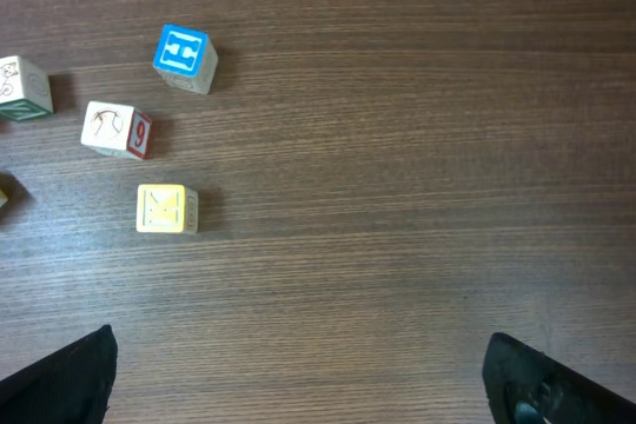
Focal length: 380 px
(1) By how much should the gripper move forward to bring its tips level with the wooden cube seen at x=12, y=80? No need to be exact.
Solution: 19 cm
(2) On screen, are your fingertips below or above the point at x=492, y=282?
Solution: Below
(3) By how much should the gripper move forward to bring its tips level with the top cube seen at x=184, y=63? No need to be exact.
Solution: 19 cm
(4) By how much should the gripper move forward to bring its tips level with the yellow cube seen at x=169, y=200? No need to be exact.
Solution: 15 cm
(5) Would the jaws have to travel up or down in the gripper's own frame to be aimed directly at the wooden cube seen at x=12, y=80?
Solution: Up
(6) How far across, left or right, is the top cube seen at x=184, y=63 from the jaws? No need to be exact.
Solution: Left by 8 cm
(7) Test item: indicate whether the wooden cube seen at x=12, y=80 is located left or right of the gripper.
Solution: Left
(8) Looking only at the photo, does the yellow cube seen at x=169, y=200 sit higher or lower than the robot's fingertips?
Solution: Higher
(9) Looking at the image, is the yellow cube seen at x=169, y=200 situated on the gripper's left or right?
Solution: Left
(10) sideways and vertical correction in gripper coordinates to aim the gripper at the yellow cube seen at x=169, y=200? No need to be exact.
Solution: Left by 8 cm, down by 2 cm
